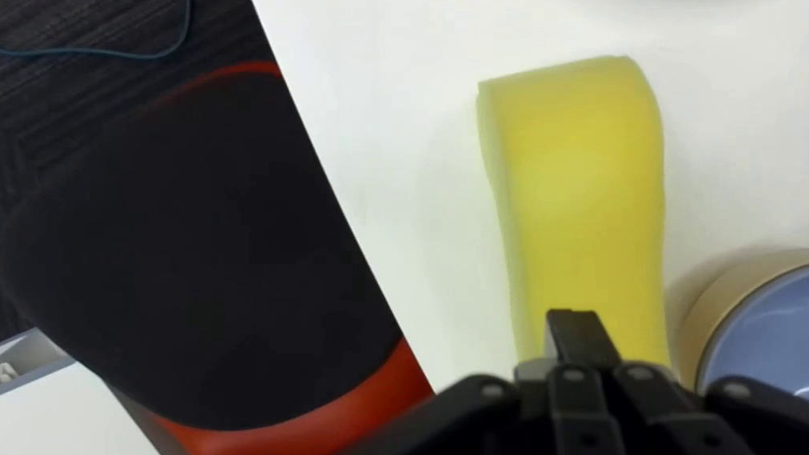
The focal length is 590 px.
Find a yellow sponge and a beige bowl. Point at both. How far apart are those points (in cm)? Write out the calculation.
Yellow sponge: at (568, 116), depth: about 24.7 cm
Beige bowl: at (743, 280), depth: about 34.9 cm
Gap across the image: about 13.9 cm
Depth gap = 34.9 - 24.7 = 10.2 cm
Distance = sqrt(gap across the image^2 + depth gap^2) = sqrt(13.9^2 + 10.2^2) = 17.2 cm
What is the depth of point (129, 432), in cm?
78.6
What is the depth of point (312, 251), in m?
0.688
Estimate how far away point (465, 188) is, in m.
0.372
